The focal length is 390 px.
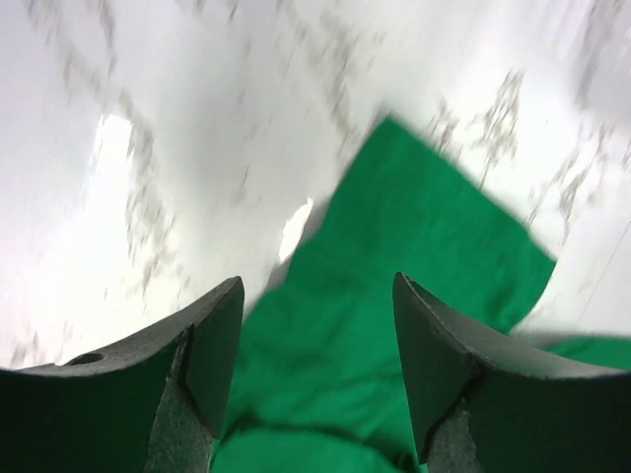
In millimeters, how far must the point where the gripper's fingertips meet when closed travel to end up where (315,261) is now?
56

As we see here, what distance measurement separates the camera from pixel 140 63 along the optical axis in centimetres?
15.9

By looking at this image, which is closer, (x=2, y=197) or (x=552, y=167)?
(x=2, y=197)

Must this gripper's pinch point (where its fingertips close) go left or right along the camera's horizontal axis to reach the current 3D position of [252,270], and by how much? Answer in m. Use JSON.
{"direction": "left", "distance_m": 0.034}

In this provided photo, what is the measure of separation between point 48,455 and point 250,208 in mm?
151

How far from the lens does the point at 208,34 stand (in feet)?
0.533

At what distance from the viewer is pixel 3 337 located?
7.02 inches

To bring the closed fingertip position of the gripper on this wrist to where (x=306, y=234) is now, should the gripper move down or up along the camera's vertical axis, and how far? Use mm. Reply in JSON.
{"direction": "up", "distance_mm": 21}

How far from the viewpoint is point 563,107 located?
0.757 feet

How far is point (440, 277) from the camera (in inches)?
9.37

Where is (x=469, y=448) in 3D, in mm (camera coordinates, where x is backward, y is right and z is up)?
(-74, 29, -41)

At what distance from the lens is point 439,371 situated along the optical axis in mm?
92

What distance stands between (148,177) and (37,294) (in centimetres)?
7.5

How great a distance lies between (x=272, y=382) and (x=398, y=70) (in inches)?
7.22

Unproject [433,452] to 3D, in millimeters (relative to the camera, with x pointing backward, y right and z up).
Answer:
(-98, 29, -55)

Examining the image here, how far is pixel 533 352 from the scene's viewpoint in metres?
0.079

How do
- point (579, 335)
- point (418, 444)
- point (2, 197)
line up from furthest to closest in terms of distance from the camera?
point (579, 335) → point (2, 197) → point (418, 444)

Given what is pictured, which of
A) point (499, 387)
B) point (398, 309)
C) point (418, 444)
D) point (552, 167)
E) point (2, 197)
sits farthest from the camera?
point (552, 167)

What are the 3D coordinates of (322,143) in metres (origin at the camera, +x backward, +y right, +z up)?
(-0.193, 0.001, 0.047)

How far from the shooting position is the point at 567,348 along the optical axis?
30.4 cm

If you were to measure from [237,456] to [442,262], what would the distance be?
171 mm

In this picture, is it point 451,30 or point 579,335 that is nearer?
point 451,30

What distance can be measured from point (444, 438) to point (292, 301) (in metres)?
0.129

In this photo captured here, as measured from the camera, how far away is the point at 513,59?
8.26 inches

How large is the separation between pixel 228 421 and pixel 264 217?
0.400 feet

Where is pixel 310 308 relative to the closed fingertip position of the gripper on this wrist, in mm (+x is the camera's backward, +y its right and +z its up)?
(-65, -4, -21)

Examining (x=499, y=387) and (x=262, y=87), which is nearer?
(x=499, y=387)
